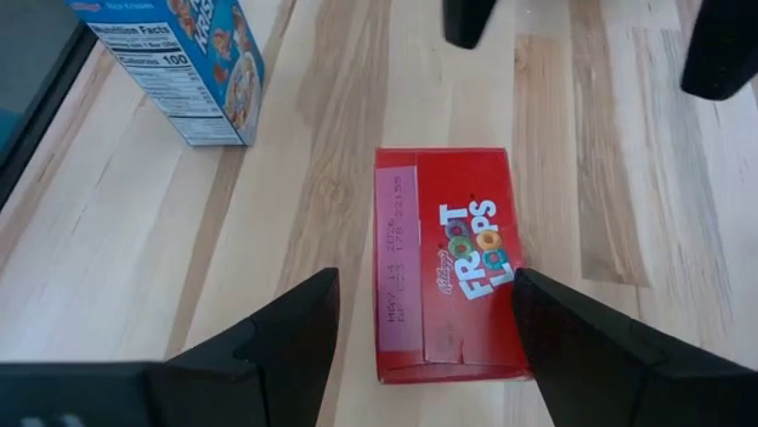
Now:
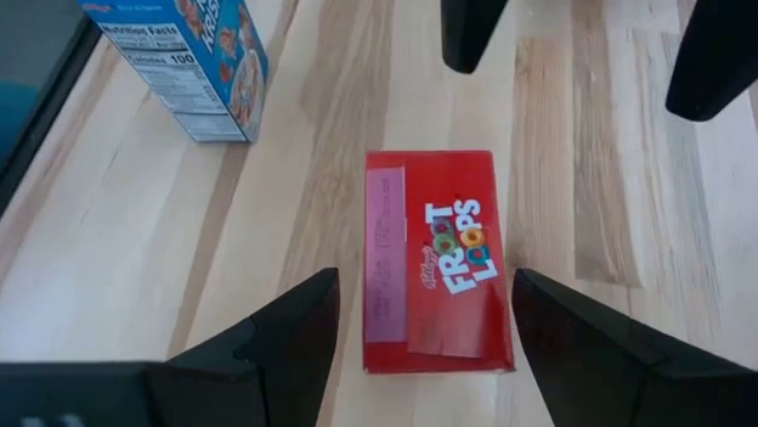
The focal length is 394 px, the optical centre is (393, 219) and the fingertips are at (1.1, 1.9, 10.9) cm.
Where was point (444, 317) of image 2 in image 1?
[461, 324]
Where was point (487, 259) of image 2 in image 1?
[504, 263]
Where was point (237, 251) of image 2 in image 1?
[236, 256]
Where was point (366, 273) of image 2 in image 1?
[377, 277]
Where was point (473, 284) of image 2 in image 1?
[489, 289]
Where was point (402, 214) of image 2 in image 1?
[416, 215]
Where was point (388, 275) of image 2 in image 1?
[401, 279]
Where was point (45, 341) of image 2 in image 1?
[42, 342]
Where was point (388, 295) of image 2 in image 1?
[402, 300]
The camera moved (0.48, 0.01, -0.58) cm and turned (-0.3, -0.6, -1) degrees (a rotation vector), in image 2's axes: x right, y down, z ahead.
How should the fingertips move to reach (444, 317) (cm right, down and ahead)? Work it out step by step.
In image 1: (461, 324)
Lens distortion: small
Without the rotation = (461, 324) rotated by (0.3, 0.6, 1) degrees = (463, 323)
Disparity in x = 463 - 444 = 19 px
Pixels from centre = 463 - 393 = 70 px
Depth = (focal length × move right - pixels from centre × move ahead) / disparity = (394 × 0.48 - 70 × (-0.58)) / 19 = (189.12 - (-40.6)) / 19 = 229.72 / 19 = 12.1 cm
Right of the camera = (x - centre x) × depth / focal length = (444 - 393) × 12.1 / 394 = 1.6 cm
Down from the camera = (y - centre y) × depth / focal length = (317 - 219) × 12.1 / 394 = 3.0 cm
From the fingertips = (right, down, depth) - fingertips = (1.6, 3.0, 12.1) - (1.1, 1.9, 10.9) = (0.5, 1.1, 1.2) cm
Between the fingers? maybe
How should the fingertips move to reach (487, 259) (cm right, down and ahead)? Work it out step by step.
In image 1: (504, 263)
Lens distortion: small
Without the rotation = (504, 263) rotated by (0.3, 0.6, 1) degrees = (508, 263)
Disparity in x = 508 - 487 = 21 px
Pixels from centre = 508 - 393 = 115 px
Depth = (focal length × move right - pixels from centre × move ahead) / disparity = (394 × 0.48 - 115 × (-0.58)) / 21 = (189.12 - (-66.7)) / 21 = 255.82 / 21 = 12.2 cm
Right of the camera = (x - centre x) × depth / focal length = (487 - 393) × 12.2 / 394 = 2.9 cm
Down from the camera = (y - centre y) × depth / focal length = (259 - 219) × 12.2 / 394 = 1.2 cm
From the fingertips = (right, down, depth) - fingertips = (2.9, 1.2, 12.2) - (1.1, 1.9, 10.9) = (1.8, -0.7, 1.3) cm
Between the fingers? maybe
